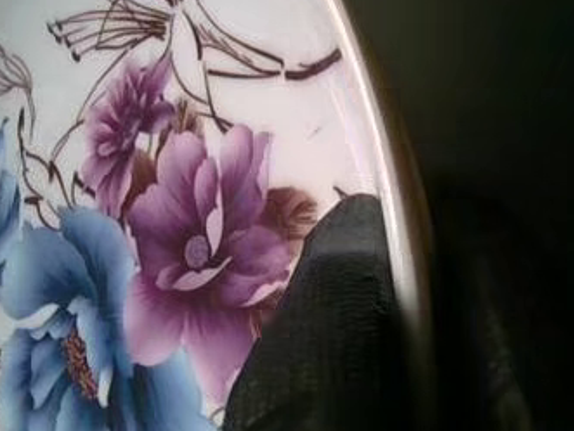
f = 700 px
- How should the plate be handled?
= Grip the rim gently; it may break
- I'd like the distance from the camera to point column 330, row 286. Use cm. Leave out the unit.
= 7.3
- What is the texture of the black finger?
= Fine ridges
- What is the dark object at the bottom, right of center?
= A black gripper finger
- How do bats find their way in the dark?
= Many bats make high-pitched calls and listen for the echoes.
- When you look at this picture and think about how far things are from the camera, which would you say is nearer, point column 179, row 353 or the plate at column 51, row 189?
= point column 179, row 353
